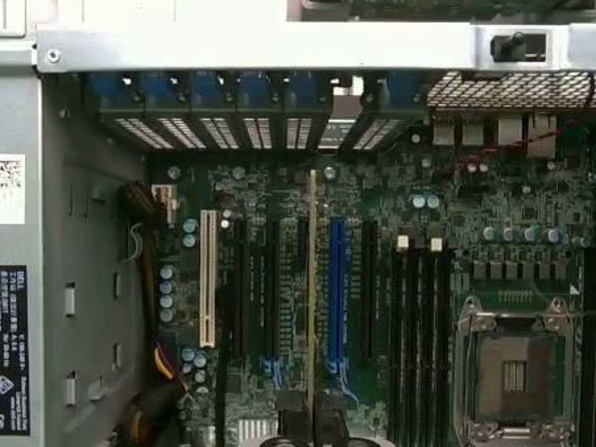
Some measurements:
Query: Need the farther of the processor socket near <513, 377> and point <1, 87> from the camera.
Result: the processor socket near <513, 377>
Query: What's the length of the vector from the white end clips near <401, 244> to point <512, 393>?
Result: about 12.4 cm
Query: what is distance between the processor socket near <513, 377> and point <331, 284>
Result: about 13.3 cm
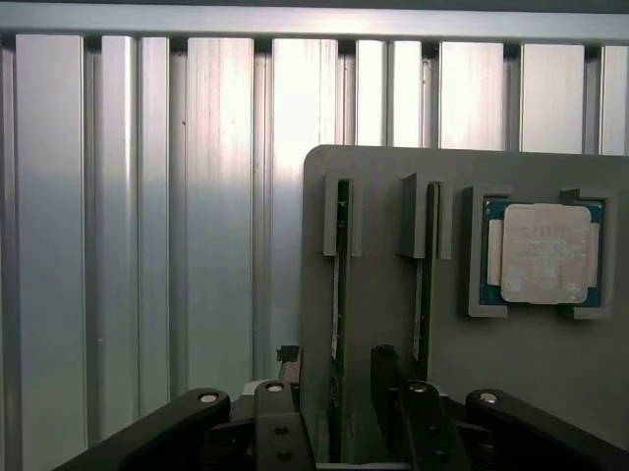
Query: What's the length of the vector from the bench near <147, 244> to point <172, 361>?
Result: about 5.7 cm
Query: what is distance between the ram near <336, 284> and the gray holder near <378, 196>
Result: about 4.5 cm
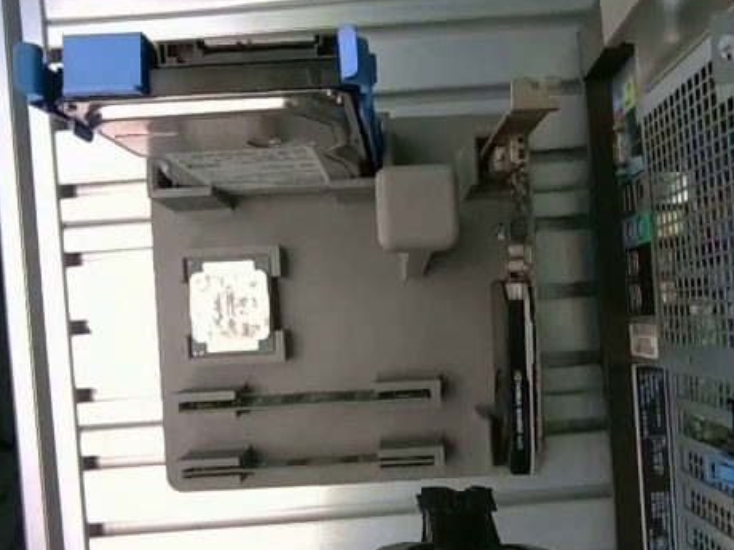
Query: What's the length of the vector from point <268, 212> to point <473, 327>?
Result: about 13.3 cm
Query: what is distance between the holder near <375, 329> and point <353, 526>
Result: about 11.7 cm
